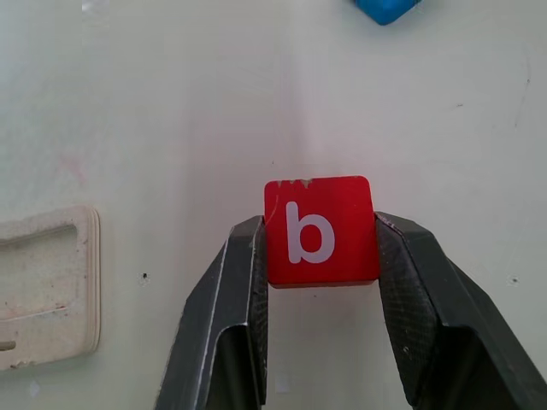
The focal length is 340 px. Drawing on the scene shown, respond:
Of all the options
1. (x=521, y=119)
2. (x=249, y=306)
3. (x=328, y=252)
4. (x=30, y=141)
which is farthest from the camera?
(x=30, y=141)

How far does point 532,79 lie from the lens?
0.402 feet

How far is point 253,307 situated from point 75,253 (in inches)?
4.02

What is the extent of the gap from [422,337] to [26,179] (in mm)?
171

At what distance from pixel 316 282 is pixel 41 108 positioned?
0.527 feet

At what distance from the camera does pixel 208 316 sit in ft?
0.204

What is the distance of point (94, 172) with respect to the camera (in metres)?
0.147

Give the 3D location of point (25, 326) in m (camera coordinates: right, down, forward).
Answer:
(-0.093, 0.047, 0.127)

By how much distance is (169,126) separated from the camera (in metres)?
0.146

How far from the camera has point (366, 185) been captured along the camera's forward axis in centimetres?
9.7

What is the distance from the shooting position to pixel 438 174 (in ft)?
0.390

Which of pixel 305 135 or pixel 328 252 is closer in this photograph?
pixel 328 252

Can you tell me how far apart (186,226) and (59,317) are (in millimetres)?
58

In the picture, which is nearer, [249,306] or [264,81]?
[249,306]

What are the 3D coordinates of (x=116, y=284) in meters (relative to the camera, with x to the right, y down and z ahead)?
(-0.059, 0.031, 0.129)

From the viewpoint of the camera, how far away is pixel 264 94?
14.2 cm

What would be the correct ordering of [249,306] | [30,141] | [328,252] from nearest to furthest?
[249,306] < [328,252] < [30,141]

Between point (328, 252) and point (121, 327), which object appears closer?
point (328, 252)

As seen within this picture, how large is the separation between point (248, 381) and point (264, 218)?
0.044 metres

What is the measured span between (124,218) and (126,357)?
0.174 feet

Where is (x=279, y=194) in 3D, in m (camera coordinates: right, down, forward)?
(0.003, -0.003, 0.099)

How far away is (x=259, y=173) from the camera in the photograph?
0.435 ft

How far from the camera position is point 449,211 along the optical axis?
115mm
